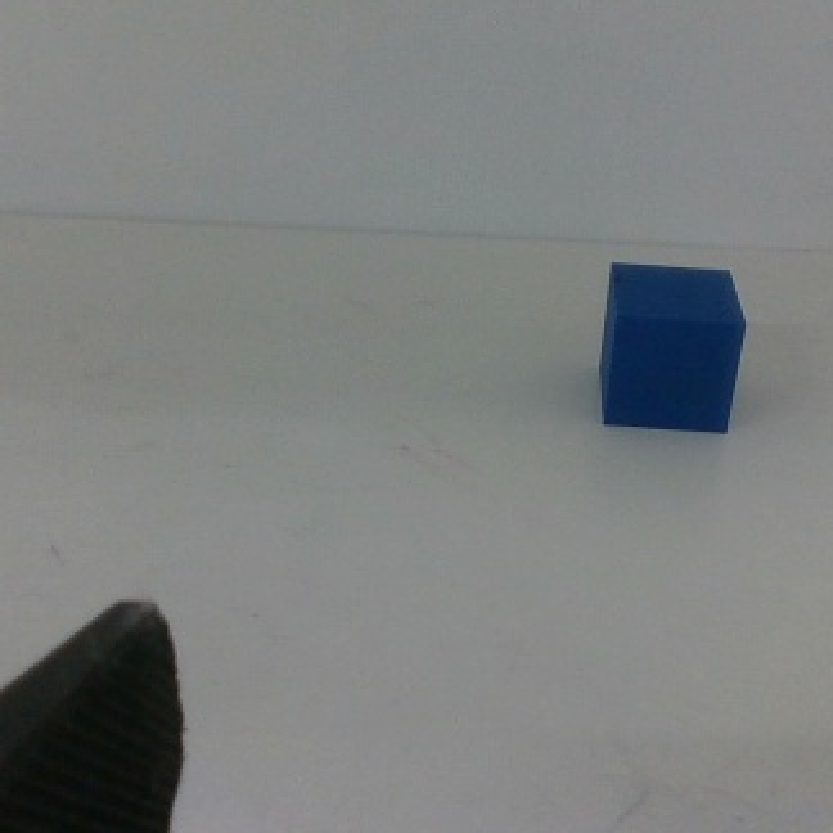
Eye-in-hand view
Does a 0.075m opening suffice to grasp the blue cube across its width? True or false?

True.

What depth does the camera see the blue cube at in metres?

About 0.446m from the camera.

